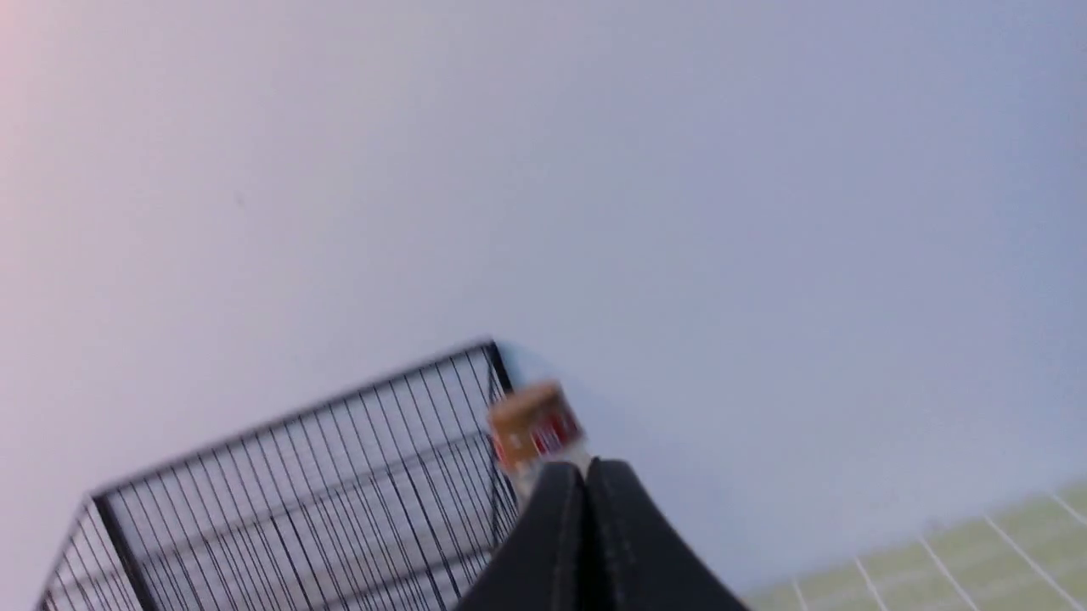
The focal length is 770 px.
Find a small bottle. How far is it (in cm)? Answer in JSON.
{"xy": [537, 434], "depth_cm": 29.6}
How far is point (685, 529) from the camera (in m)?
0.618
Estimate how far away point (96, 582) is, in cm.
66.0
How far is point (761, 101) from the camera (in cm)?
54.3
